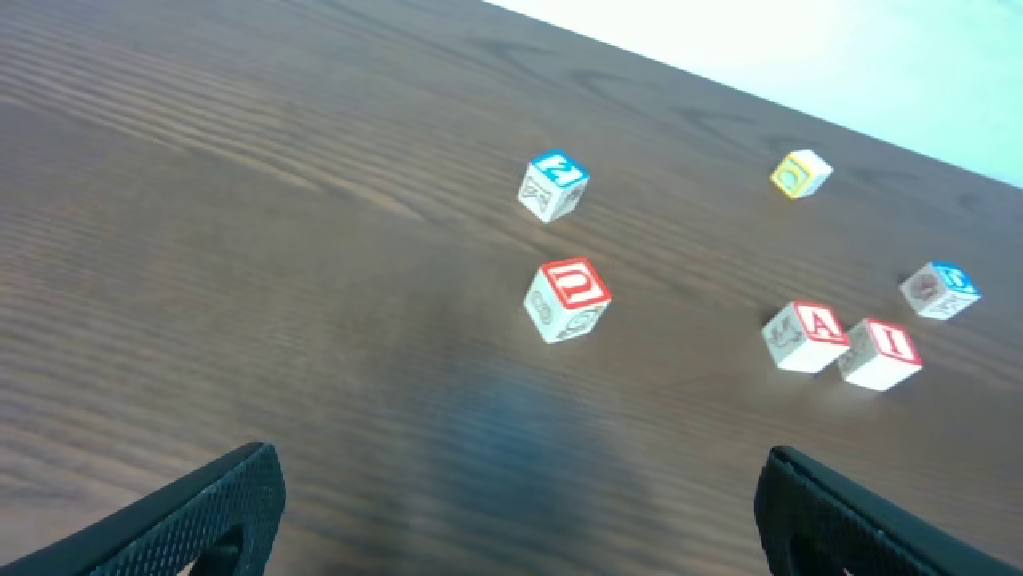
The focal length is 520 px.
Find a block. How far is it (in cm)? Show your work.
Position in the image: (566, 296)
Endpoints: (530, 316), (602, 280)
Apparent size = sqrt((602 - 530)**2 + (316 - 280)**2) = 80 px
Actual size ~ 4.2 cm
Distance from the camera = focal length * actual size / apparent size = 520 * 4.2 / 80 = 27.3 cm
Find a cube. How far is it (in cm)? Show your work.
Position in the image: (804, 335)
Endpoints: (774, 358), (834, 314)
Apparent size = sqrt((834 - 774)**2 + (358 - 314)**2) = 74 px
Actual size ~ 4.4 cm
Distance from the camera = focal length * actual size / apparent size = 520 * 4.4 / 74 = 30.9 cm
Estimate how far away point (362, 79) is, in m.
0.39
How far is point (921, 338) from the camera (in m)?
0.38
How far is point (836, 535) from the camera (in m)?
0.07
